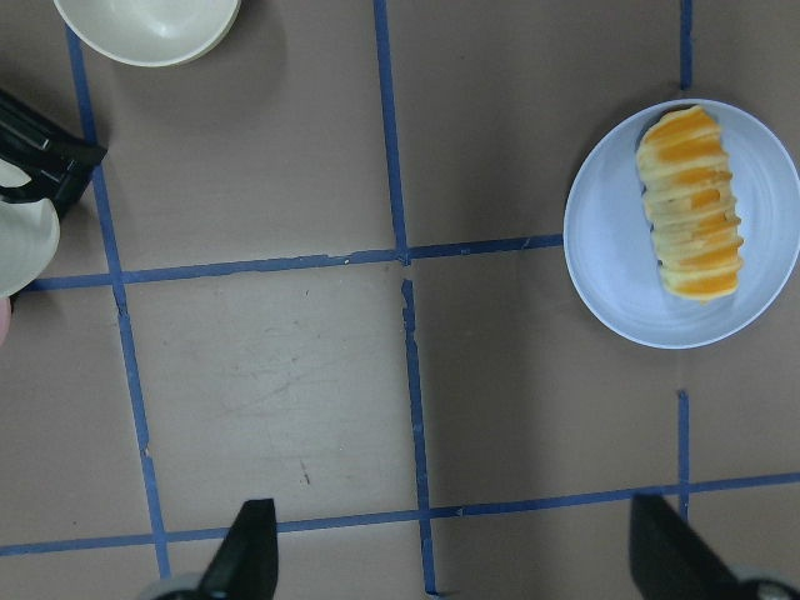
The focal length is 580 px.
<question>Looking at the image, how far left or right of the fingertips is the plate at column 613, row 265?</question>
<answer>6.4in right, roughly.</answer>
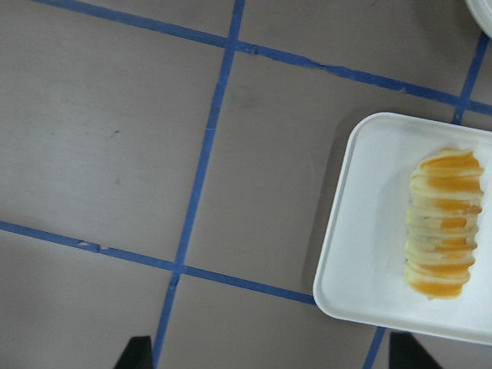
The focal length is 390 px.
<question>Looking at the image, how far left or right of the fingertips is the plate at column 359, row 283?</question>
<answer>4.6in right, roughly.</answer>
